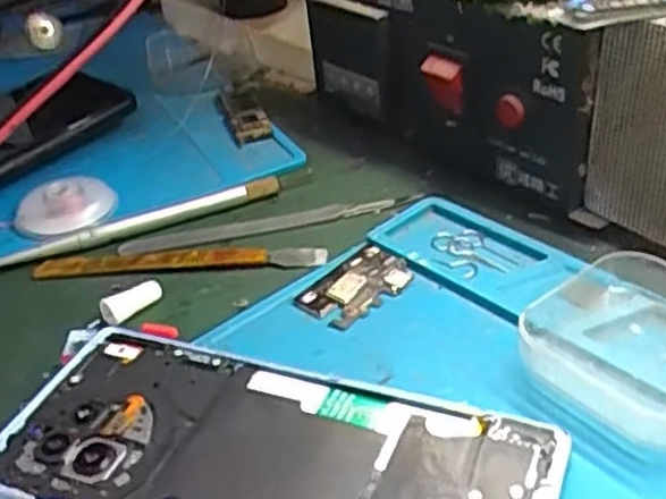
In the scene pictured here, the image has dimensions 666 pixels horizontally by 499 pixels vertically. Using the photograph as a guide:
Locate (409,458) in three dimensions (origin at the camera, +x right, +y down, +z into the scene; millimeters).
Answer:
(21, 58, 225)

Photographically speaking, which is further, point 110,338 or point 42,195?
point 42,195

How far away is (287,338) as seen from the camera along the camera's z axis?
11.24 inches

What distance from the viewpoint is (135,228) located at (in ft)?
1.16

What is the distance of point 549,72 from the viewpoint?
0.29m

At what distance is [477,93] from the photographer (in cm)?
32.1

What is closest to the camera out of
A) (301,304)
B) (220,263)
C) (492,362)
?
(492,362)

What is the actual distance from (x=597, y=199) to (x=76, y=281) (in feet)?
0.69

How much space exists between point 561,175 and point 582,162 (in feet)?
0.03

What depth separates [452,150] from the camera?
35.3 centimetres

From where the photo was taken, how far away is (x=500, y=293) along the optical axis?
0.961 feet

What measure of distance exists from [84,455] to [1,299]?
4.59 inches

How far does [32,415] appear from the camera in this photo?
0.26 m

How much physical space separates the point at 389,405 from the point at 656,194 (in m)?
0.13

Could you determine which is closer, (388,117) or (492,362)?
(492,362)

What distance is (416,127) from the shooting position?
1.192 ft

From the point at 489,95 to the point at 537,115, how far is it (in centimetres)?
2.2

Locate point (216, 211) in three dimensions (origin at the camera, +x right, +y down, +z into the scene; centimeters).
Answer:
(-5.2, -1.7, 36.0)

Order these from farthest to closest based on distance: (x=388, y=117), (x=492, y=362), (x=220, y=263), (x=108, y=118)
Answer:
(x=108, y=118), (x=388, y=117), (x=220, y=263), (x=492, y=362)

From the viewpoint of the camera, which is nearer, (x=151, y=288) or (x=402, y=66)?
(x=151, y=288)

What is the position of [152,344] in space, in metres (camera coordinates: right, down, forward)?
(-0.062, 0.033, 0.280)

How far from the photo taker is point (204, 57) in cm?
49.0

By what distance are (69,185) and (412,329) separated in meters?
0.17
